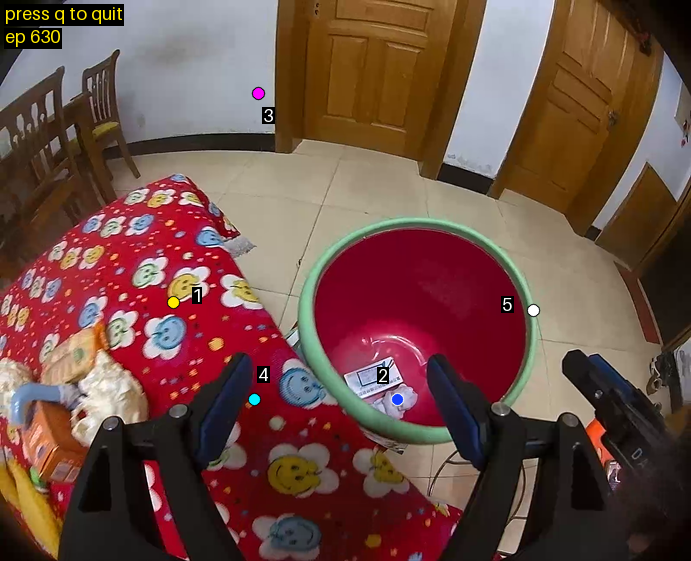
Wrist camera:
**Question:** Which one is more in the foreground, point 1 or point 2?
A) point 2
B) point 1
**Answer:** B)

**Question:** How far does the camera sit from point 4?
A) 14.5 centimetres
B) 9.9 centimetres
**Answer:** A)

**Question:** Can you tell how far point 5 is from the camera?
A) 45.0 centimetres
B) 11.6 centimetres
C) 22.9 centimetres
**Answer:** C)

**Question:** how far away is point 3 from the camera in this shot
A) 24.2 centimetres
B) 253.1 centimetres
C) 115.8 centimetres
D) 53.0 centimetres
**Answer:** C)

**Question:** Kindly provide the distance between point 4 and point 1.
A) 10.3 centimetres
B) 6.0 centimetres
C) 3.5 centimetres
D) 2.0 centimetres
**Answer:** A)

